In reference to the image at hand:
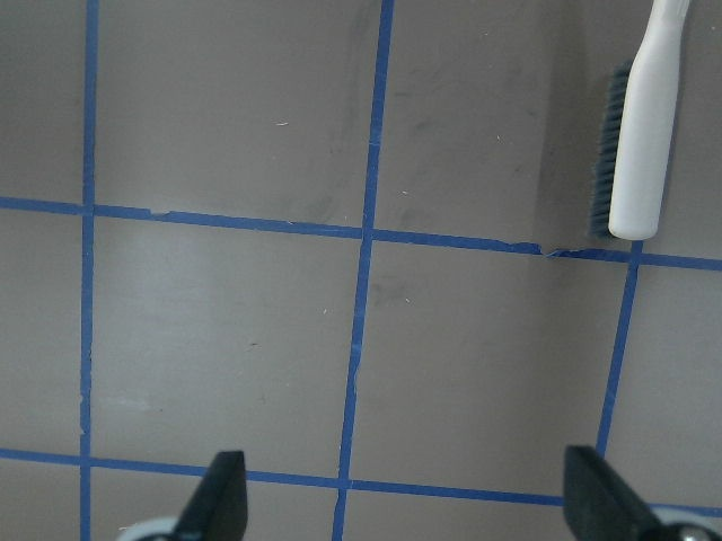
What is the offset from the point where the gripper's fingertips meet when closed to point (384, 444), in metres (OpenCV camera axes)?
(0.008, 0.105, 0.333)

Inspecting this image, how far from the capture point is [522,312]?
0.47 metres

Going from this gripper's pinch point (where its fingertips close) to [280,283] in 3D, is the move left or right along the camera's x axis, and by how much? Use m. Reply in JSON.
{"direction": "left", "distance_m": 0.086}

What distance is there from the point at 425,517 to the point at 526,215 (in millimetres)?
303

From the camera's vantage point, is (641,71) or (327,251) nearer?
(641,71)

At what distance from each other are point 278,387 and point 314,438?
0.200 feet

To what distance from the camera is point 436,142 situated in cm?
44.7

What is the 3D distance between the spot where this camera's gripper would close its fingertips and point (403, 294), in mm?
312

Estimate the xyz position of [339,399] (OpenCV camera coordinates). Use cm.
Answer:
(-2.2, 11.8, 48.6)

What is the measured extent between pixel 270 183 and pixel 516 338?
0.26 m

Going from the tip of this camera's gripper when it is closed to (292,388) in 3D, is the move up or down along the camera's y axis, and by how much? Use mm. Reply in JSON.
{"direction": "down", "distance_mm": 50}

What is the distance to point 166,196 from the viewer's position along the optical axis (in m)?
0.46

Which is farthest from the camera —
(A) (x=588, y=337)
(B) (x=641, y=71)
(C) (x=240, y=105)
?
(A) (x=588, y=337)

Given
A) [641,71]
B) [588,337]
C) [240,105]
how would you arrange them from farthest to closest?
[588,337], [240,105], [641,71]

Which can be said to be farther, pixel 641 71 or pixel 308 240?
pixel 308 240

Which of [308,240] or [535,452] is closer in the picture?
[308,240]

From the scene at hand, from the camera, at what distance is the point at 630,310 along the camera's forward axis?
471mm

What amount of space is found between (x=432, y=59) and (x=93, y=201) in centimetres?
31.6

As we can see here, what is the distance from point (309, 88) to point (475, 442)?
35.3cm

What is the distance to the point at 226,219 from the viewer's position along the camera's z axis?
45.8 cm

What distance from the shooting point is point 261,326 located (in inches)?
18.68

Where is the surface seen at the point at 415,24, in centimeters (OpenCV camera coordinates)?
(4.4, -20.5, 43.1)

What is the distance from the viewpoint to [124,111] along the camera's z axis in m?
0.44

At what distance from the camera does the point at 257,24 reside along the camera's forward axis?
1.417 ft

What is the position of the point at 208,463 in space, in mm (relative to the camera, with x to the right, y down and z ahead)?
(-147, 182, 497)

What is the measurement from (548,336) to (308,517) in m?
0.29

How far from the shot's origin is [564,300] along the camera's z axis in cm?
46.9
